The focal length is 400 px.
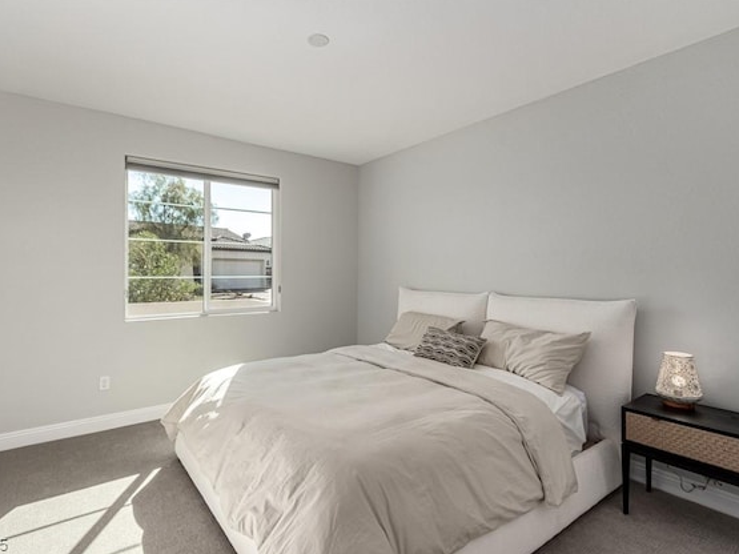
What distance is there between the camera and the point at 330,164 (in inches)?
185

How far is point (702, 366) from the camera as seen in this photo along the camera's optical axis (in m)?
2.37

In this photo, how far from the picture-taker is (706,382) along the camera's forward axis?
2351mm

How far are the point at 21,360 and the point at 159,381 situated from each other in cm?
99

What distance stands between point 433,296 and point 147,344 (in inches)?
102

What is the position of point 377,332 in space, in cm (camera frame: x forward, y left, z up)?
(466, -9, -64)

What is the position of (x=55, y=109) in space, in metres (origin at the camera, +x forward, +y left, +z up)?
(3.04, 2.44, 1.30)

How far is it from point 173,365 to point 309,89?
266 cm

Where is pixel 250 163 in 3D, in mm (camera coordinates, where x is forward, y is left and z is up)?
(4078, 1218, 1168)

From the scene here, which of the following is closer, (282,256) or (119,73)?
(119,73)

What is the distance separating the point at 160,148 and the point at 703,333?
13.8ft

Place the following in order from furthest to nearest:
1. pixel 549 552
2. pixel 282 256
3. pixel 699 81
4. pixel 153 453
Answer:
pixel 282 256
pixel 153 453
pixel 699 81
pixel 549 552

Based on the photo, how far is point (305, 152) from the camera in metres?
4.39

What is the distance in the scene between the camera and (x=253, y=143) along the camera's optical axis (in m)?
4.05

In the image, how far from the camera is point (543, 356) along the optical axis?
256 centimetres

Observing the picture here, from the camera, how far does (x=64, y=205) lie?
3.09m

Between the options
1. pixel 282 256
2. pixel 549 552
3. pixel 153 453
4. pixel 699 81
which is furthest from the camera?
pixel 282 256

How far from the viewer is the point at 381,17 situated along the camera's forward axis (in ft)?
6.86

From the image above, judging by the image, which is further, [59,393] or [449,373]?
[59,393]

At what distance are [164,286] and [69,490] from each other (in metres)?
1.77

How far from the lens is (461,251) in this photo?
3.74 meters

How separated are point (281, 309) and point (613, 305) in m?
3.06

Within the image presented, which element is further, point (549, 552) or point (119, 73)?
point (119, 73)
